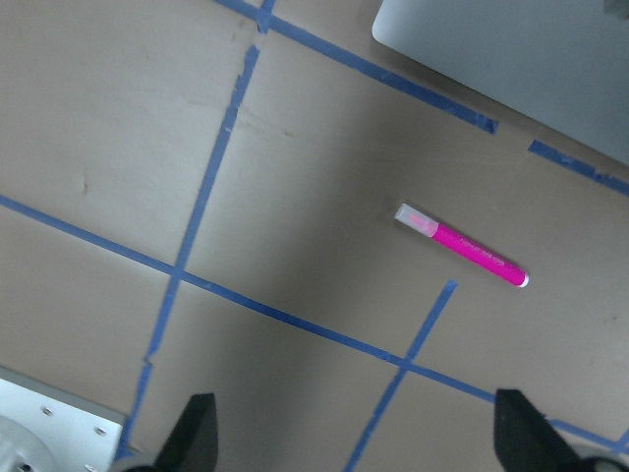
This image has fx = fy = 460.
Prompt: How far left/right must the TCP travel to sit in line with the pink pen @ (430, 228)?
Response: Something like 8.6 cm right.

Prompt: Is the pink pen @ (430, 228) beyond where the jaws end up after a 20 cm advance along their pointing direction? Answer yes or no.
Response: yes

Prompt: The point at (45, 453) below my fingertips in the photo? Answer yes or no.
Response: Yes.

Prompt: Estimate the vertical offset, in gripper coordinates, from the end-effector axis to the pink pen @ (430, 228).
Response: You'd move 3.8 cm up.

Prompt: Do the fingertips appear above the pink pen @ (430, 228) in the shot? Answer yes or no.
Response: No.

